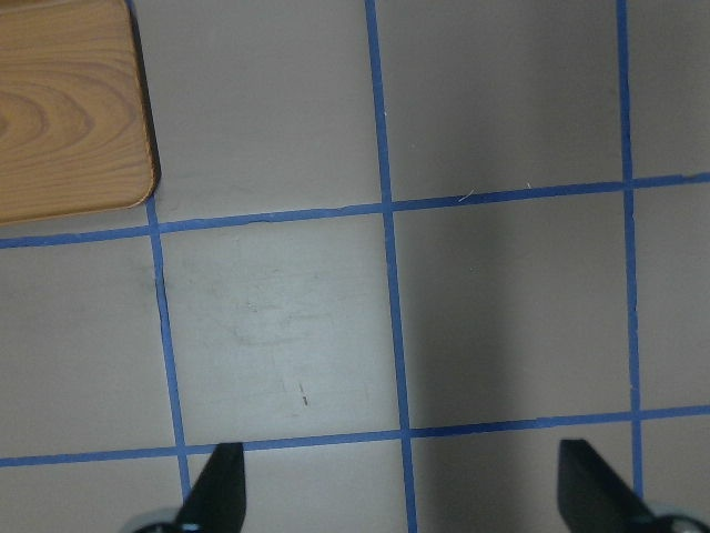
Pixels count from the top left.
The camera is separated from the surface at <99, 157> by 52 cm.
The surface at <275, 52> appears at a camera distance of 51 cm.
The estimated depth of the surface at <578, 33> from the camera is 50 cm.
